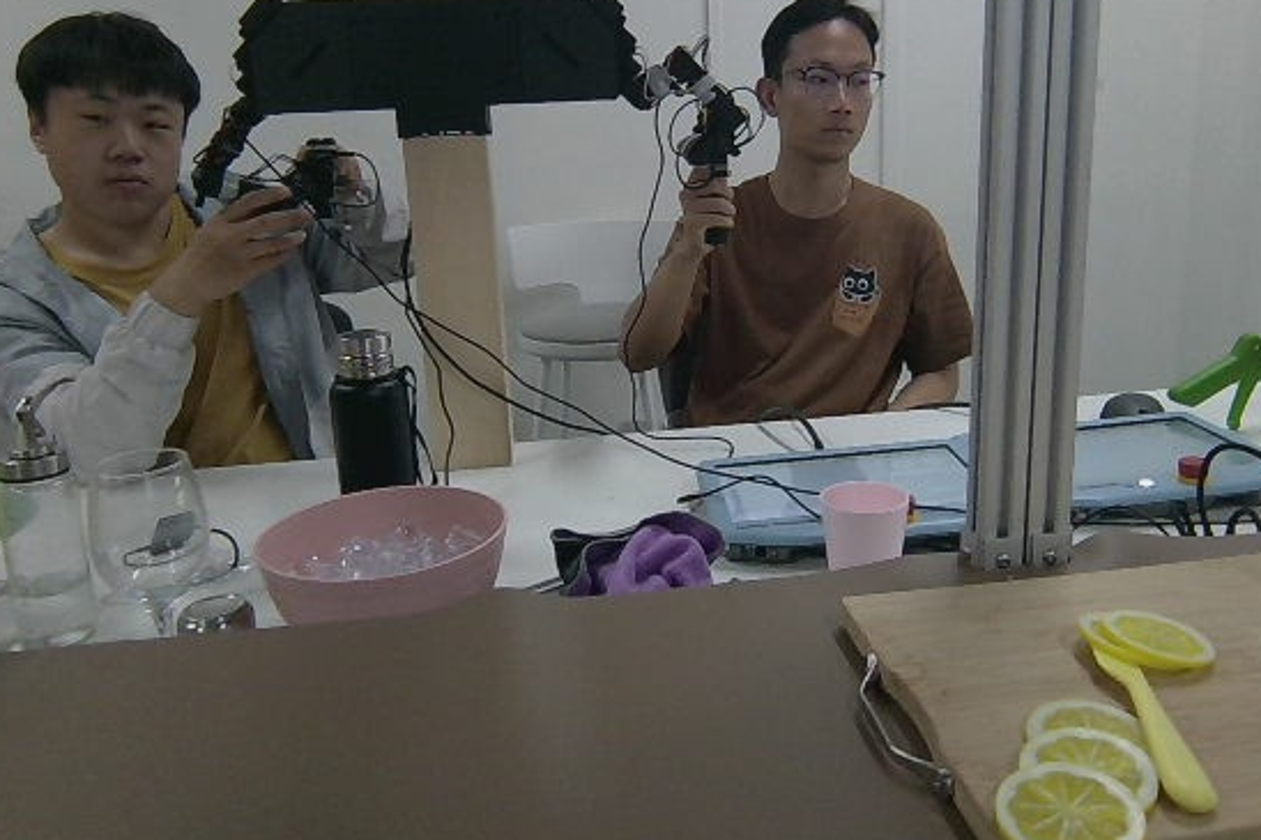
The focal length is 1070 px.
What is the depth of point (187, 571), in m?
0.754
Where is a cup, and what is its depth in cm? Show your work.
Position in the image: (866, 514)
Endpoints: (824, 524), (907, 524)
Size in the image = 907 - 824 = 83 px
Physical size: about 6.9 cm
Distance = focal length * physical size / size in the image = 1070 * 6.9 / 83 = 89.0 cm
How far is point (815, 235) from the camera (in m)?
1.652
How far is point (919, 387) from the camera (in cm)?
175.7
